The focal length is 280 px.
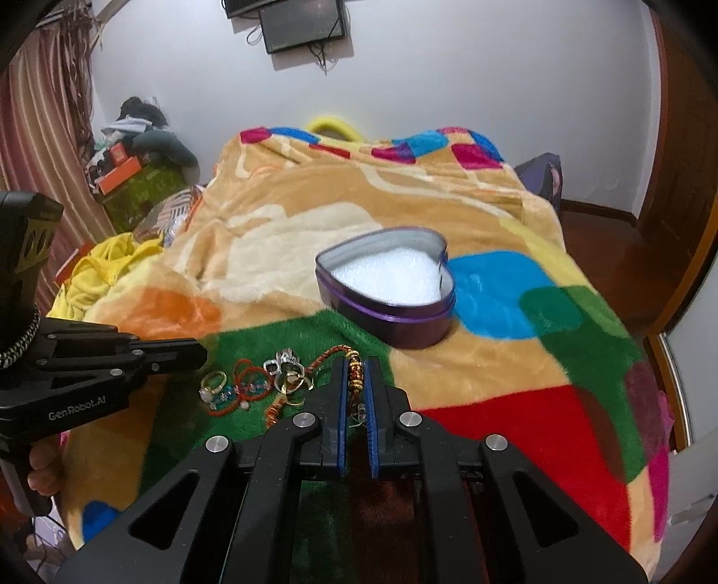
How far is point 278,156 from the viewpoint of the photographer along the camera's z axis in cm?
58.8

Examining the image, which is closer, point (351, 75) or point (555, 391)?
point (555, 391)

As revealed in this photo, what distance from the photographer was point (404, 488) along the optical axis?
0.104 metres

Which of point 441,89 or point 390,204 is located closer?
point 390,204

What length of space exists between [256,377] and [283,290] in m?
0.084

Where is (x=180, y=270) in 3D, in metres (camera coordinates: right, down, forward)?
(-0.189, -0.030, 0.270)

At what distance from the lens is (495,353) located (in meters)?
0.150

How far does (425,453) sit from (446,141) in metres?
0.718

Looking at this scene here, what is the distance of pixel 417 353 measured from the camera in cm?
16.4

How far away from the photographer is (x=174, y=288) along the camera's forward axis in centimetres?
22.4

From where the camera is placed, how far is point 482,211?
11.41 inches

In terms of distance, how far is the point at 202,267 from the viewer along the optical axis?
0.912 ft

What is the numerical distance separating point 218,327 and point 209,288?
2.35 inches

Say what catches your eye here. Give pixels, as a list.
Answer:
- red-and-gold cord bracelet (355,371)

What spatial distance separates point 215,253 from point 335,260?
17.3 cm

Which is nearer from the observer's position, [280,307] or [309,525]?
[309,525]

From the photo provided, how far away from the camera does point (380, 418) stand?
0.081m

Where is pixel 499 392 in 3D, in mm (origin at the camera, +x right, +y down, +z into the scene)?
(80, 51, 126)
